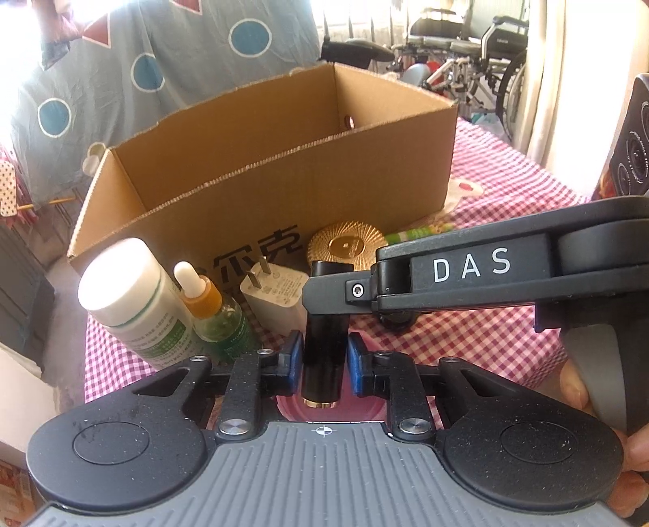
The black lipstick tube seen at x=325, y=337 is at a depth of 122 millimetres.
Of the dropper bottle seen at x=215, y=312 and the open cardboard box seen at x=284, y=170, the one farther from the camera is the open cardboard box.
From the lens, the white bottle seen at x=126, y=292 is about 122 millimetres away.
The camera is separated from the gold-lidded jar seen at x=345, y=245 by 199 millimetres.
The real-world distance between the black lipstick tube seen at x=325, y=337 and the surface at x=540, y=136 is approximately 1204 millimetres.
The z-distance from the camera to the white charger plug seen at x=276, y=296 is 175 millimetres.
